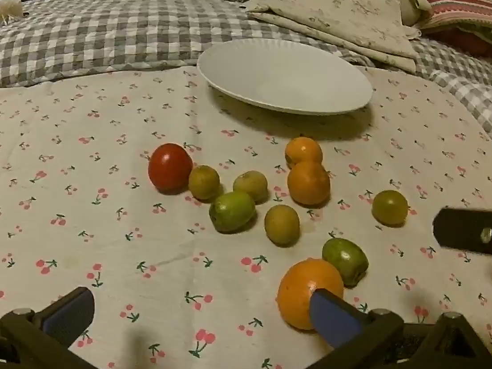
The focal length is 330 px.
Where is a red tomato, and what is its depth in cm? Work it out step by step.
Location: (170, 166)
Edge pixels: (148, 163), (189, 174)
Size in the image = √((189 - 148)² + (174 - 163)²) = 42 px
Physical size ≈ 3.4 cm
Distance = focal length × physical size / size in the image = 330 × 3.4 / 42 = 26.7 cm
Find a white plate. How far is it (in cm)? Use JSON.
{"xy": [284, 76], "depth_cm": 41.2}
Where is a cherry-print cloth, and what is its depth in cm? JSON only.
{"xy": [29, 203], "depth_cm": 26.7}
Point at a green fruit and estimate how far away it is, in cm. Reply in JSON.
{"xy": [345, 254], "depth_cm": 20.4}
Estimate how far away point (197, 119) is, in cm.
34.4
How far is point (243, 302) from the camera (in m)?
0.204
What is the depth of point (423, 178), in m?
0.289
